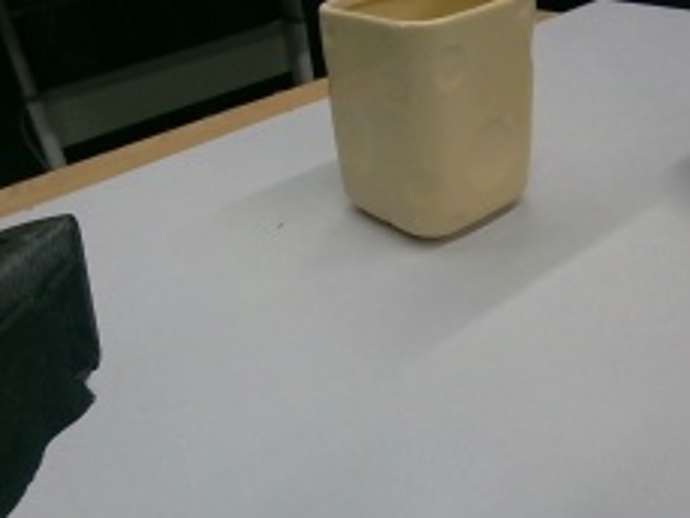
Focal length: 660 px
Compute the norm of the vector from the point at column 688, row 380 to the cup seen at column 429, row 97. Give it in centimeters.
15.3 centimeters.
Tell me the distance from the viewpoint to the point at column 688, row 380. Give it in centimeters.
23.4 centimeters.
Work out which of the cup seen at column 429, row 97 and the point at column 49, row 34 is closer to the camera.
The cup seen at column 429, row 97.
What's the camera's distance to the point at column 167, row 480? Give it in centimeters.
22.5 centimeters.
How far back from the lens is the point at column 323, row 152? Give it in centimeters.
44.6 centimeters.
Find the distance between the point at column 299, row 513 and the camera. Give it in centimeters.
20.7 centimeters.
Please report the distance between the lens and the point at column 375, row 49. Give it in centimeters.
28.7 centimeters.
